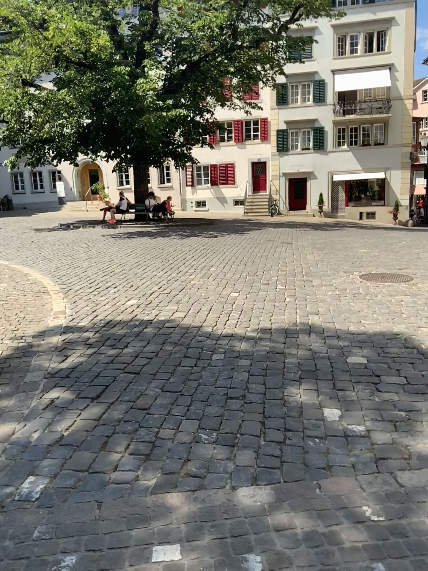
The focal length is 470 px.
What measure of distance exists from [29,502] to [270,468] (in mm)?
1230

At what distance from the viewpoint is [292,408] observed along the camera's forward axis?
3.24m

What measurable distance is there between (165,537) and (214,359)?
218 cm

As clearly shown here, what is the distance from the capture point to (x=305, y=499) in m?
2.28

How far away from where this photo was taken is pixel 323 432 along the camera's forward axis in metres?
2.91

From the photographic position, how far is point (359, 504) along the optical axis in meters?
2.23

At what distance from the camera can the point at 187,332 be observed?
4.89m

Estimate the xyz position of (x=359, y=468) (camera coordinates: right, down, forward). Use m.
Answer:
(0.77, 0.98, 2.54)

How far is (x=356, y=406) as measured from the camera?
128 inches

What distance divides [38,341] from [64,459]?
2323mm

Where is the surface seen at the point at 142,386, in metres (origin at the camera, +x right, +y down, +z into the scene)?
(-0.55, 0.78, 3.63)

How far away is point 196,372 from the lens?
387 cm

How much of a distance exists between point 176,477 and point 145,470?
187 mm

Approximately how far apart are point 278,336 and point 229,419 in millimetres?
1706

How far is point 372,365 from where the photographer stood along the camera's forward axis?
3918 mm

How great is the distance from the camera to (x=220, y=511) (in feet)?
7.25

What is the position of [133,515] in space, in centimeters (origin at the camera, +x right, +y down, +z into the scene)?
(-37, 107, 219)
